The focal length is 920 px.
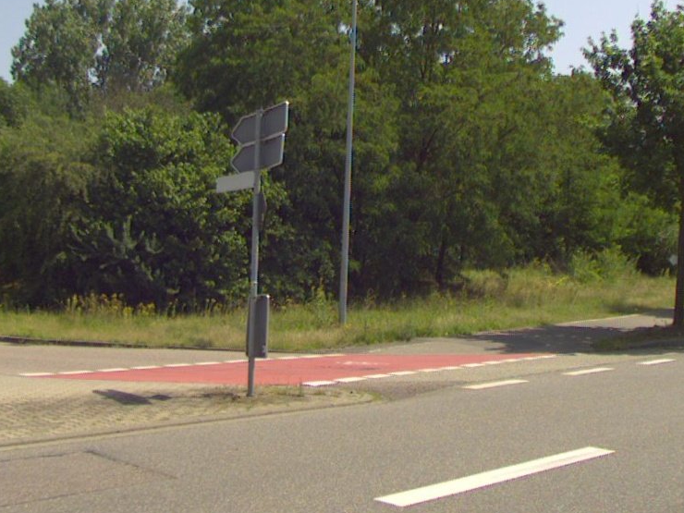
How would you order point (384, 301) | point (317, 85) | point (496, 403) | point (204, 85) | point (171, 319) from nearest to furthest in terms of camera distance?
point (496, 403)
point (171, 319)
point (317, 85)
point (384, 301)
point (204, 85)

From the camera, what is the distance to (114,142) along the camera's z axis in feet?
78.4

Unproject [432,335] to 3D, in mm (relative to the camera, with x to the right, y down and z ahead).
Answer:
(2075, 1798, 21800)

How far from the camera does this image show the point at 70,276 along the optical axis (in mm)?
24890

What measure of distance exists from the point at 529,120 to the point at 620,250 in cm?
1961

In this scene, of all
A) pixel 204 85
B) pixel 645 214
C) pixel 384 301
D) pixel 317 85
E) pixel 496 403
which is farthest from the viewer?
pixel 645 214

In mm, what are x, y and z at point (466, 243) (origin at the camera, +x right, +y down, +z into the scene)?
(4688, -481, 35683)

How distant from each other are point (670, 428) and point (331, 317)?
535 inches

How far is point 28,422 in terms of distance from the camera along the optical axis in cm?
872

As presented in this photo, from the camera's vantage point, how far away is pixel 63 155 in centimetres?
2323

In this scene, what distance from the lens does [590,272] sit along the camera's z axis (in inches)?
1677

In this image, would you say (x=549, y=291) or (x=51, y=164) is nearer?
(x=51, y=164)

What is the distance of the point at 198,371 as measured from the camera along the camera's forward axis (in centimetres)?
1419

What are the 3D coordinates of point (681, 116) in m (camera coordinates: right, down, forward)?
(7.56, -3.02, 21.54)

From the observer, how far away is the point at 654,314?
1134 inches

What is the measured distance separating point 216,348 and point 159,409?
368 inches

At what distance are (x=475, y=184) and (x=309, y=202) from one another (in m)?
7.28

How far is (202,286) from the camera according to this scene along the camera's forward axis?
24.1 metres

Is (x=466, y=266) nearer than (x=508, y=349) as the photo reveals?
No

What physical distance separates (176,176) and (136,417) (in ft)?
49.8

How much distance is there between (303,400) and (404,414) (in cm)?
129

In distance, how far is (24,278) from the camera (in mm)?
24365

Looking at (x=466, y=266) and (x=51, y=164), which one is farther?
(x=466, y=266)
